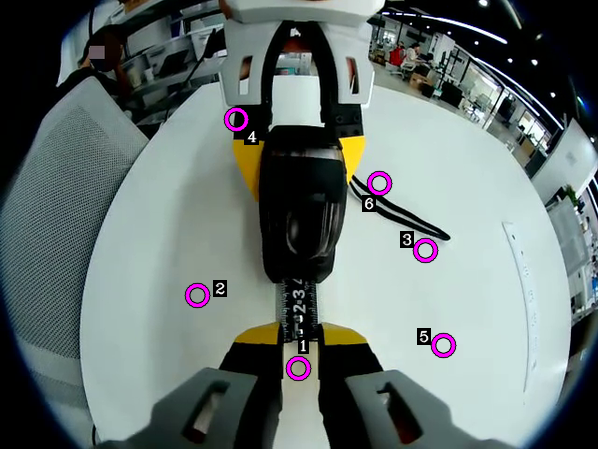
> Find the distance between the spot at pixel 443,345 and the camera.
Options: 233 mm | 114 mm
114 mm
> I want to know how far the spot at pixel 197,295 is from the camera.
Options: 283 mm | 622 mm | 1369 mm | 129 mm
129 mm
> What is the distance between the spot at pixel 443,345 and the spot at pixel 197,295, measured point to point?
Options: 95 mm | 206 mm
206 mm
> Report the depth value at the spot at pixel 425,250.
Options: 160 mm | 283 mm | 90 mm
160 mm
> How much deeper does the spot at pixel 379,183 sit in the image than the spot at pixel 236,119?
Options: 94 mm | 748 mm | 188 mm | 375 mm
94 mm
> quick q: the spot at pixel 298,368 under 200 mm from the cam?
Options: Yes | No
Yes
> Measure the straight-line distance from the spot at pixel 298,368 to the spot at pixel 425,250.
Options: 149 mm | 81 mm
149 mm
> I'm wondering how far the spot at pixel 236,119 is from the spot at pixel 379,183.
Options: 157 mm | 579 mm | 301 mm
157 mm
